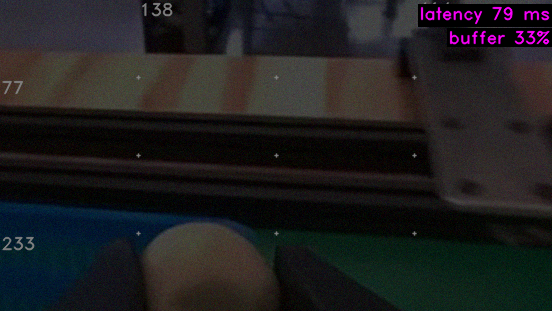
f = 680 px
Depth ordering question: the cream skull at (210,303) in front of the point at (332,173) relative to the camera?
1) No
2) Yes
2

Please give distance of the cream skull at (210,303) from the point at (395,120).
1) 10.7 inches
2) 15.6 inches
1

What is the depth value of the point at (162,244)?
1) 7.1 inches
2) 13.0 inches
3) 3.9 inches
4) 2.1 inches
3

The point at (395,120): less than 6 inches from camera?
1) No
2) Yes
1

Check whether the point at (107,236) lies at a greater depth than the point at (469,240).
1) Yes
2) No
2

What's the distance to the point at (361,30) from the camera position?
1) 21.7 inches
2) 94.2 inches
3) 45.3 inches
2

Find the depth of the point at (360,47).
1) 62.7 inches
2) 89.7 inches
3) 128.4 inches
2

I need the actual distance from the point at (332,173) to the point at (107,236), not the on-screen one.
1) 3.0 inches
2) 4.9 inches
2

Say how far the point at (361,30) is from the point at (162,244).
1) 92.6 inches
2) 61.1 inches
1

